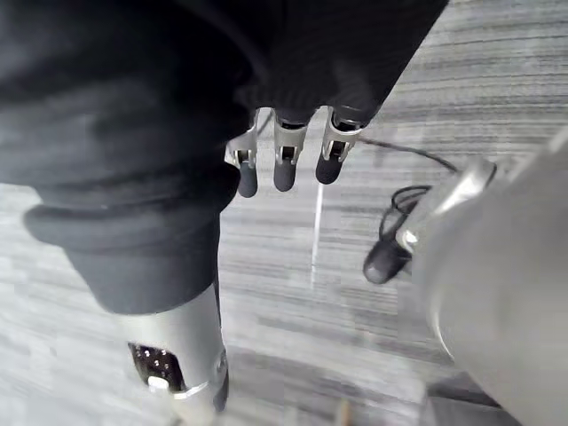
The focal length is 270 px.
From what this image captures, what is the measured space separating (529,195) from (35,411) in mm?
1741

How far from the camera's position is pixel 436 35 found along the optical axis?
1.718 feet

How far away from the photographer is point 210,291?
74 millimetres

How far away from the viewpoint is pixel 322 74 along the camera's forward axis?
0.234 ft

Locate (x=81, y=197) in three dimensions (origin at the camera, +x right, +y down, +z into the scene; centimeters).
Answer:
(-3.6, -0.5, 4.9)

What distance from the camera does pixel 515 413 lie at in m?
0.119

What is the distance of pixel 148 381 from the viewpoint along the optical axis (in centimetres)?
7.7

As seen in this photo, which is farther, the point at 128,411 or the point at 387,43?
the point at 128,411

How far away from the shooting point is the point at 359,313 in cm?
61.0

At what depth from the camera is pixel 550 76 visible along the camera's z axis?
18.40 inches

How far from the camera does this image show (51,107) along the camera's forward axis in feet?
0.129

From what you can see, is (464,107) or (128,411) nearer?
(464,107)

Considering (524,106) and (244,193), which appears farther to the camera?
(524,106)

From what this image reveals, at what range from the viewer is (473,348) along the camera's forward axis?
0.132 m

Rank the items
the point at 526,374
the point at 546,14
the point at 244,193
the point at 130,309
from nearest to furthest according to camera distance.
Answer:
1. the point at 130,309
2. the point at 526,374
3. the point at 244,193
4. the point at 546,14

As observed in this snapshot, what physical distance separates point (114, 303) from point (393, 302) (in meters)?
0.616

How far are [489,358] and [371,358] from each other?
55.5 centimetres

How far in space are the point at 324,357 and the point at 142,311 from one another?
673mm

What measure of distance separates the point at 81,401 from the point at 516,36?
5.357 feet

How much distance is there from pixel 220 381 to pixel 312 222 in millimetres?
560

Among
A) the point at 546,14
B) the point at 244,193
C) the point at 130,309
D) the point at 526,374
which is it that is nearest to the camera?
the point at 130,309

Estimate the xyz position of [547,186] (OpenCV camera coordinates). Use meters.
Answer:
(0.110, -0.015, 0.109)

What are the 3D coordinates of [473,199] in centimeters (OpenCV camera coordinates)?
(12.9, -1.5, 17.7)
